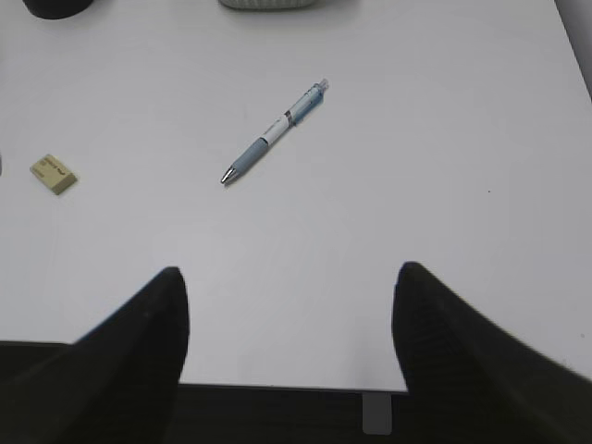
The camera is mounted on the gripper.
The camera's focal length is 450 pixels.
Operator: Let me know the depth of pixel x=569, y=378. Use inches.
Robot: 2.8 inches
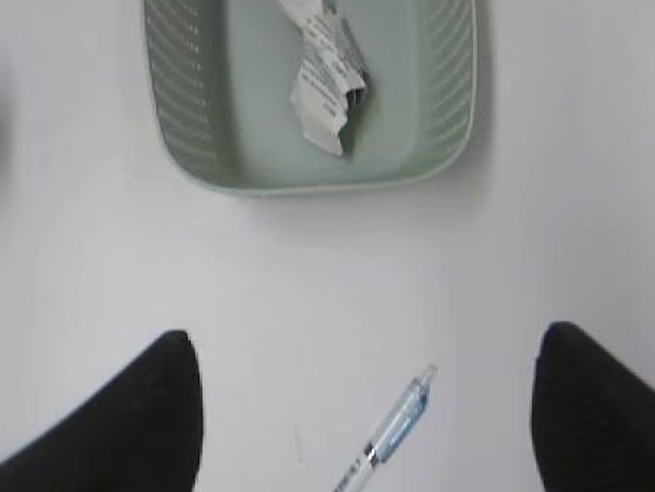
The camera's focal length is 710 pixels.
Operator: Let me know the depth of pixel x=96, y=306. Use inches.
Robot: 16.0 inches
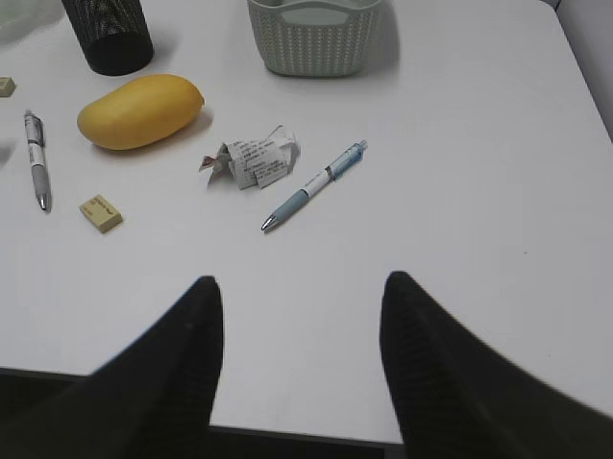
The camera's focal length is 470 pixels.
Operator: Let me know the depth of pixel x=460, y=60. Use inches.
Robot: 21.5 inches
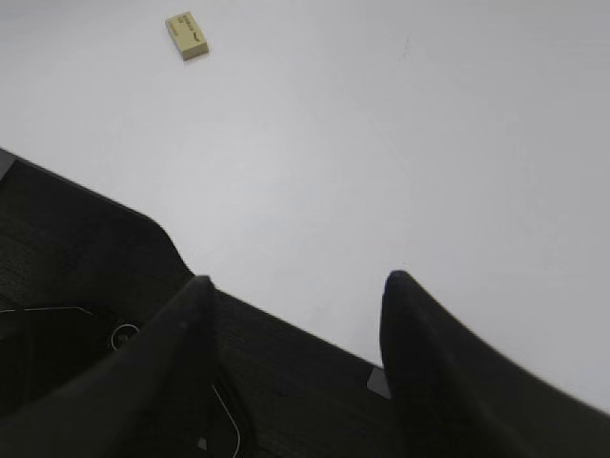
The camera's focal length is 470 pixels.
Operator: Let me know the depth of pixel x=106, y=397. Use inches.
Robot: 2.7 inches
